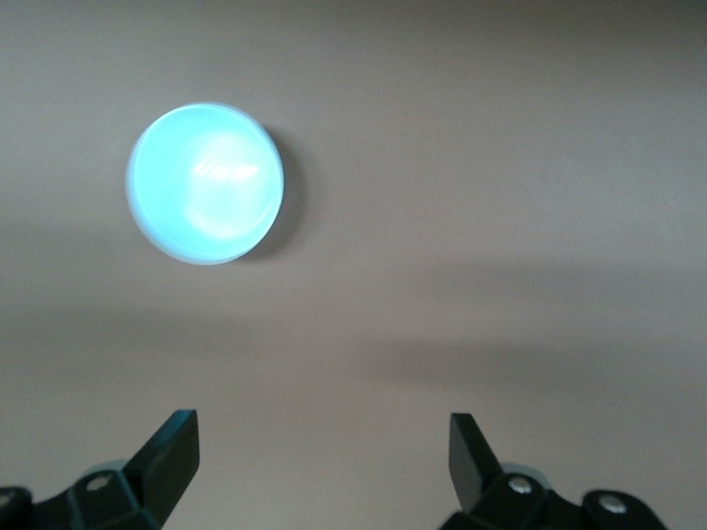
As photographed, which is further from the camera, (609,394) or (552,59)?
(609,394)

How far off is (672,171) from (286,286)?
0.34 meters

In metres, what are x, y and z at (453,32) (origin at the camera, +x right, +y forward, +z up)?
(0.079, 0.344, 0.190)

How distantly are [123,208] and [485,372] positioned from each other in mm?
354

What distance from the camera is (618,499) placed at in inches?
3.76

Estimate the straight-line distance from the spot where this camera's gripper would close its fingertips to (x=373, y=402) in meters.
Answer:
0.24

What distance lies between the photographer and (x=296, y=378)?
390mm

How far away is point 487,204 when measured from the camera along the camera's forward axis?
36.1cm

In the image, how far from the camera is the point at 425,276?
372 mm

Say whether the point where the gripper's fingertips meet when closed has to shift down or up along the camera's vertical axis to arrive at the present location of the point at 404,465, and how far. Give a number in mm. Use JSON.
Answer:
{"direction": "down", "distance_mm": 125}

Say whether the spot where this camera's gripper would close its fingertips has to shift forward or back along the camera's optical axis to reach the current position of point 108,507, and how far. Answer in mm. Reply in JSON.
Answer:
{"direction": "back", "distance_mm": 67}

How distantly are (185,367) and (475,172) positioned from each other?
0.31 meters

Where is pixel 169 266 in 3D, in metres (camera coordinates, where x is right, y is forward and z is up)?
(-0.167, 0.382, 0.000)

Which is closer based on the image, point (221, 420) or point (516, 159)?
point (516, 159)

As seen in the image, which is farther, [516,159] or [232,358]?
[232,358]

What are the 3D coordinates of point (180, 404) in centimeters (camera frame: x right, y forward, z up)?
(-16.5, 39.9, -12.9)

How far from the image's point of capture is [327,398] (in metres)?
0.39

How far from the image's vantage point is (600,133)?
349 millimetres

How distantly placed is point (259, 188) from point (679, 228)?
1.171 ft

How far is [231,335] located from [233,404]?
2.63 inches

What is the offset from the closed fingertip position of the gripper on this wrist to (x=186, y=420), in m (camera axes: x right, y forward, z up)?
(-0.045, -0.024, 0.009)

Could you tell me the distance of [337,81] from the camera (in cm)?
35.3

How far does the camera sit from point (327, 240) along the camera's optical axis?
372 mm

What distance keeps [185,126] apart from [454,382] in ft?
1.04

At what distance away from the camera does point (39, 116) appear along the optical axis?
366 millimetres
